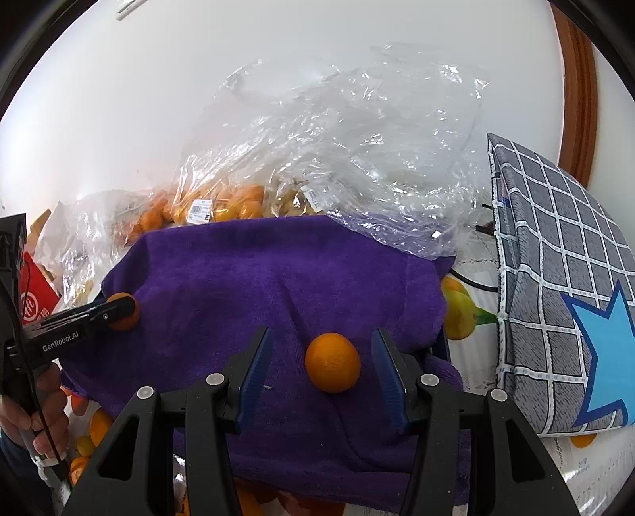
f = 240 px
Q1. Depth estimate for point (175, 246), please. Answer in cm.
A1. Estimated at 25.6 cm.

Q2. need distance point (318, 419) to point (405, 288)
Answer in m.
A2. Best guess: 0.106 m.

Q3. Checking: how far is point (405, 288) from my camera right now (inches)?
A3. 6.6 in, roughly.

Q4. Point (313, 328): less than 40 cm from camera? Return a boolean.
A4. true

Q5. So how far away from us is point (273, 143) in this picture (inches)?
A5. It's about 11.7 in away.

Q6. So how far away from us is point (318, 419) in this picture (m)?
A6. Somewhere near 0.123 m.

